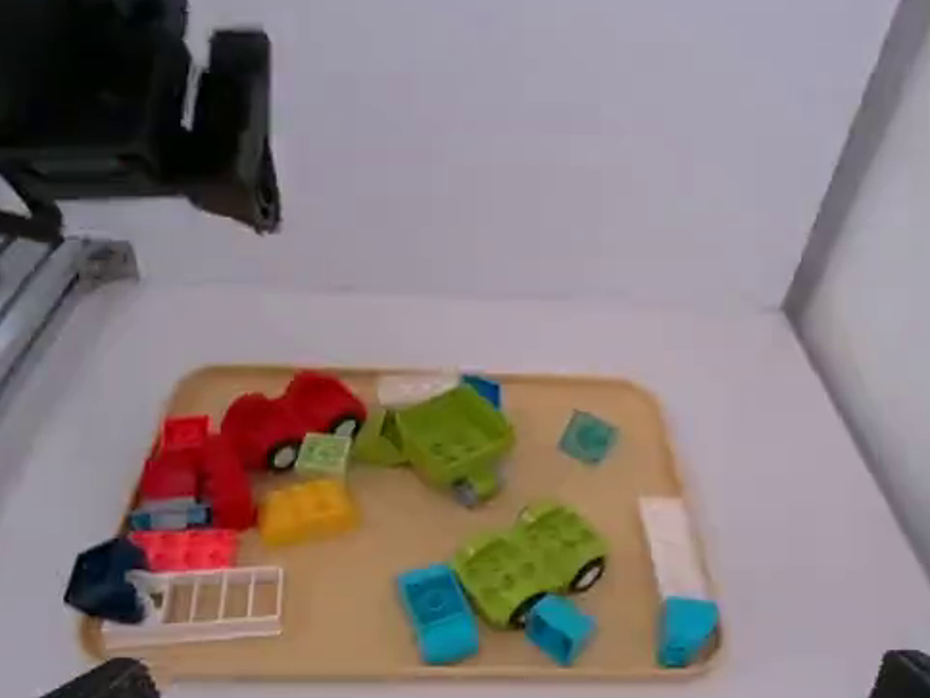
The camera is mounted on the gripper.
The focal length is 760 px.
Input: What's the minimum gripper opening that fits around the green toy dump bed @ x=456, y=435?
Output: 7.2 centimetres
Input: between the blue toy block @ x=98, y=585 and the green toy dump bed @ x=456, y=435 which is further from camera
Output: the green toy dump bed
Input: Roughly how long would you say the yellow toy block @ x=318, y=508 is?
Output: 5.9 centimetres
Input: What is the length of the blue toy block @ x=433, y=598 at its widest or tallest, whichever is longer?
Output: 5.8 centimetres
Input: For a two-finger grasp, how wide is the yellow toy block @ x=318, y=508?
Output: 3.6 centimetres
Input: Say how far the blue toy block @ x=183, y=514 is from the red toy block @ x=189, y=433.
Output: 6.8 centimetres
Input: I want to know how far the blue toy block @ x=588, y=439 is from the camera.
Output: 57.1 centimetres
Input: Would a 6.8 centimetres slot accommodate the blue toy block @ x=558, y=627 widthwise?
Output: yes
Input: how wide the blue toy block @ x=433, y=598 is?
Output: 3.4 centimetres
